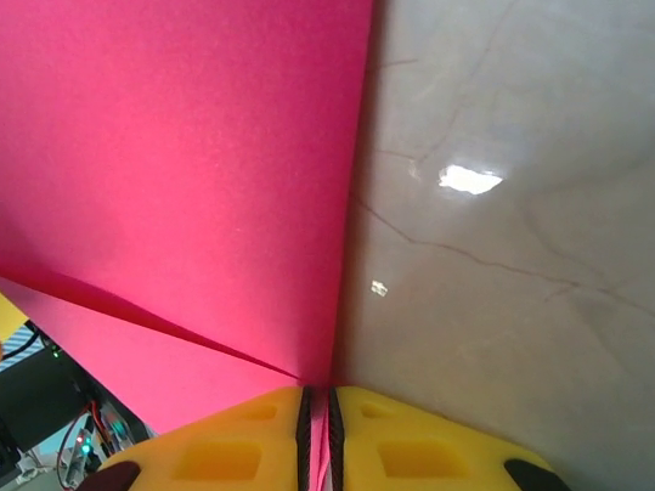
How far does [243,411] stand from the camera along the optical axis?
7.9 cm

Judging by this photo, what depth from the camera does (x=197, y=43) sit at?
0.210 ft

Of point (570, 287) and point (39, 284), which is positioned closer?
point (570, 287)

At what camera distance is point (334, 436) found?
78 millimetres

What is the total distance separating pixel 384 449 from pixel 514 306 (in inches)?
1.10

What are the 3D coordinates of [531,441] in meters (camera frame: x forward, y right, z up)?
(0.067, 0.028, -0.027)

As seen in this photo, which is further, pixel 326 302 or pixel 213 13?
pixel 326 302

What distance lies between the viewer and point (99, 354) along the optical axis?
0.423 feet

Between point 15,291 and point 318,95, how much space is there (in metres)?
0.112

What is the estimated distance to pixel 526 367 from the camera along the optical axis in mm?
62

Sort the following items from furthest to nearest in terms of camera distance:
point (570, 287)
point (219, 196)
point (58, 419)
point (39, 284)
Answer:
point (58, 419) → point (39, 284) → point (219, 196) → point (570, 287)

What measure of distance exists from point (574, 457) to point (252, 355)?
5.8cm

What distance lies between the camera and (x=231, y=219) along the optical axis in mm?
79

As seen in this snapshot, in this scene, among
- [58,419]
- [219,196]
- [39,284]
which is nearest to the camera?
[219,196]

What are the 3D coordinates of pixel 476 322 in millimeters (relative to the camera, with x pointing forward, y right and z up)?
(65, 20, -10)

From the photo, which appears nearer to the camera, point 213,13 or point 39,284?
point 213,13

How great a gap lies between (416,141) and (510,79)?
0.014 metres

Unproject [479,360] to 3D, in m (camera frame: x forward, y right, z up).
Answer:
(0.067, 0.021, -0.016)

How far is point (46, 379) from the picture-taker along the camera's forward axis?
1.143 feet

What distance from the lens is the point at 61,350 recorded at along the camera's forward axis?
365 millimetres

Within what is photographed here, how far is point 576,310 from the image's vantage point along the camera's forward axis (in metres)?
0.053

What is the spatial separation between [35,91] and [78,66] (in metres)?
0.014
